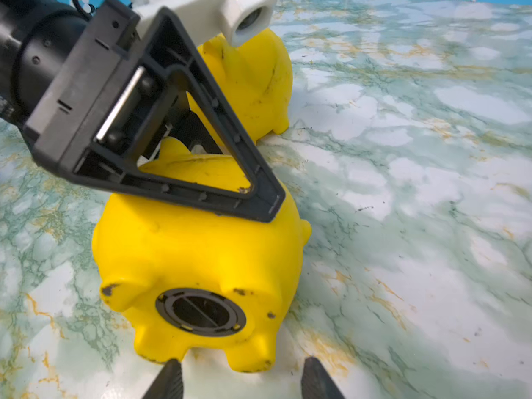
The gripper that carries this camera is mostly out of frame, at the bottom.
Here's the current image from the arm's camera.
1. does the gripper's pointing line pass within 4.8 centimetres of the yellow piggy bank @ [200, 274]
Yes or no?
yes
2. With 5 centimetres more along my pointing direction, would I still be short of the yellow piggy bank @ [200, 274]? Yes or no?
no
